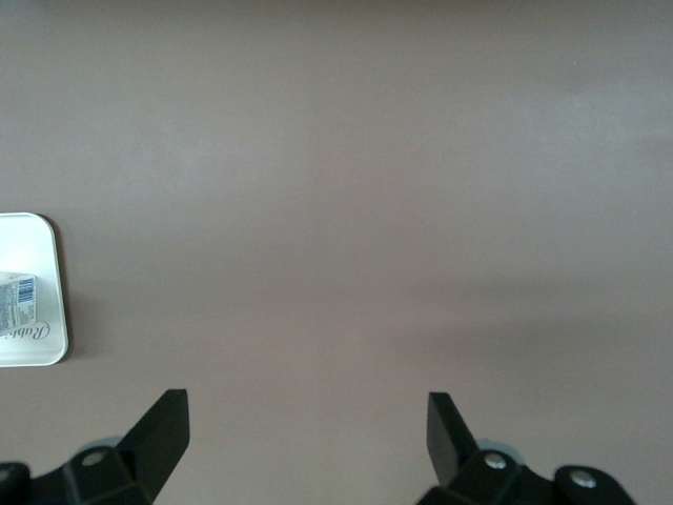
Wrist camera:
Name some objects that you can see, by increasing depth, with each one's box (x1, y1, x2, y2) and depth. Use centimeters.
small white box: [0, 272, 37, 335]; 54.7 cm
white tray: [0, 213, 67, 367]; 56.3 cm

